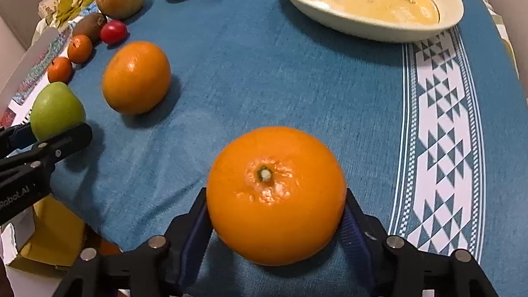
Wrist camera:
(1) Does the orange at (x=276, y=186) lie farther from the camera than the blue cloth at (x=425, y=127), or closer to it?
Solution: closer
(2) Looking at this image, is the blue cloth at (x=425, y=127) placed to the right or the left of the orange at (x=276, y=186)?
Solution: right
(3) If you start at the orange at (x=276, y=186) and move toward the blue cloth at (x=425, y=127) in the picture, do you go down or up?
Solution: up
